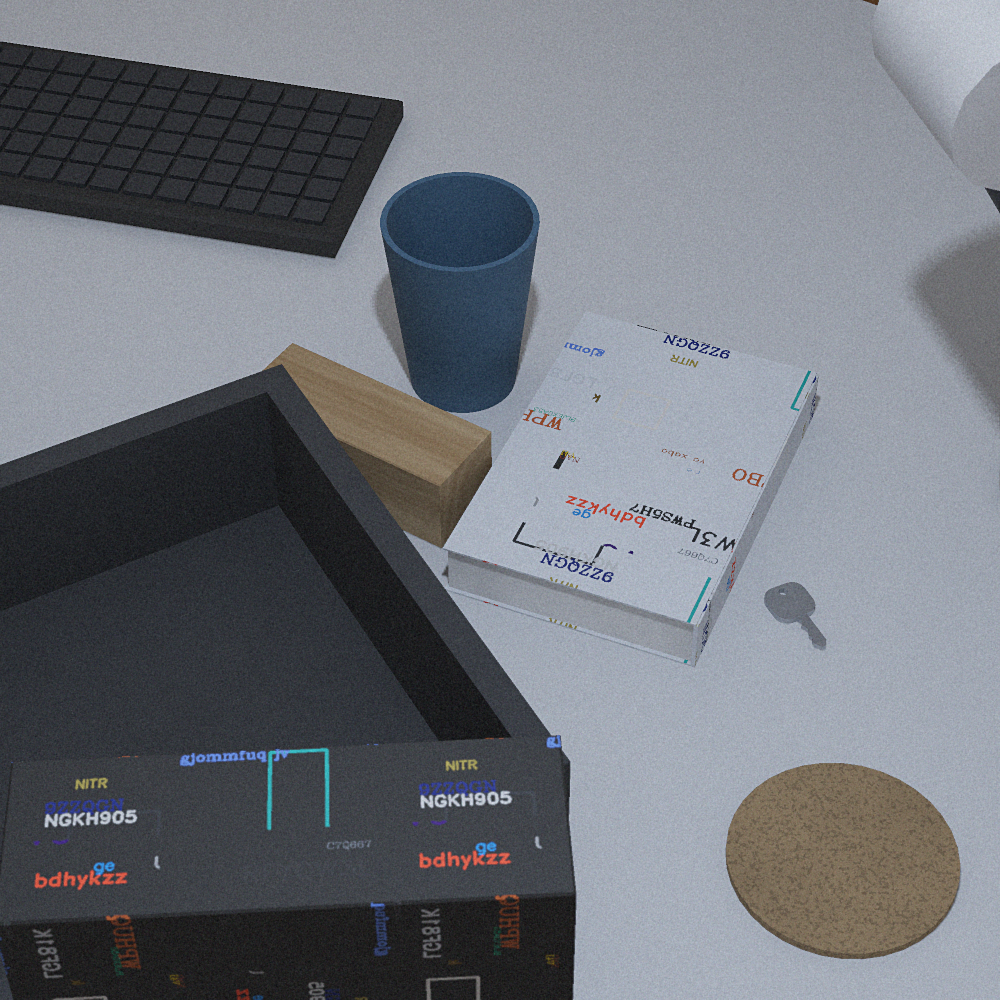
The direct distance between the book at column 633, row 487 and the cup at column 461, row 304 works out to 11.7 cm.
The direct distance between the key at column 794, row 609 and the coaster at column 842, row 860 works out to 13.7 cm.
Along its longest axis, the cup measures 11.5 cm.
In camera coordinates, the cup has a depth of 105.2 cm.
